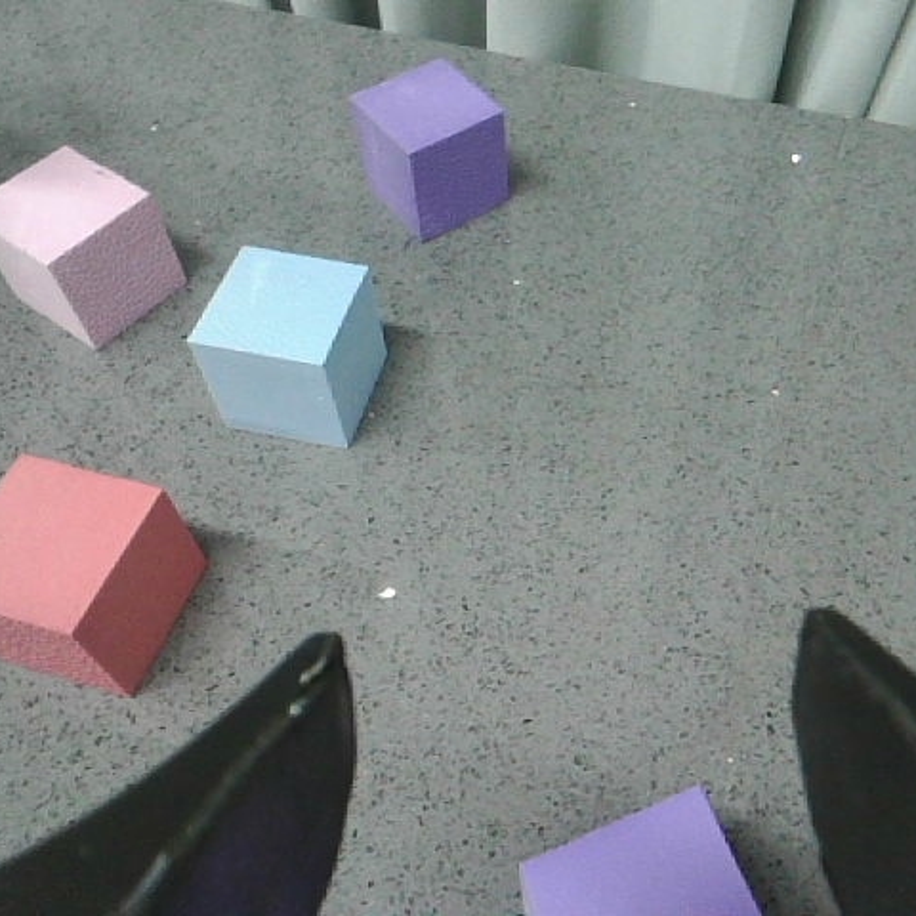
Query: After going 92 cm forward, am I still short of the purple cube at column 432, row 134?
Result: no
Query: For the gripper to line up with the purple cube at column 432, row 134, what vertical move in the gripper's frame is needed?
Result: 4.6 cm up.
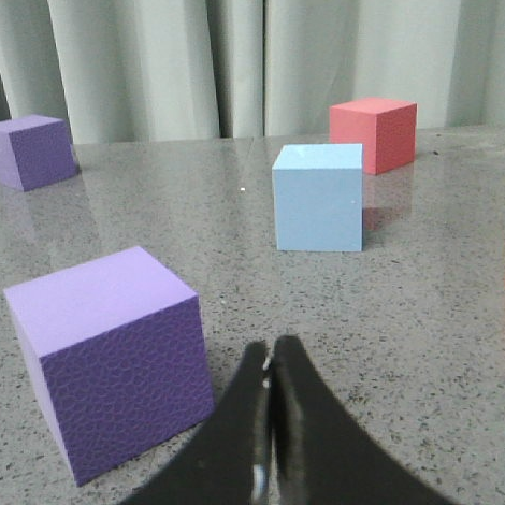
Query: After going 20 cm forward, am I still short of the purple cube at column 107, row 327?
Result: no
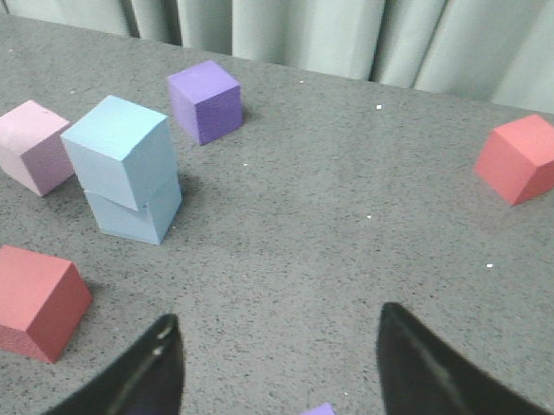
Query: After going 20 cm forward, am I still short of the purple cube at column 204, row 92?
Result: yes
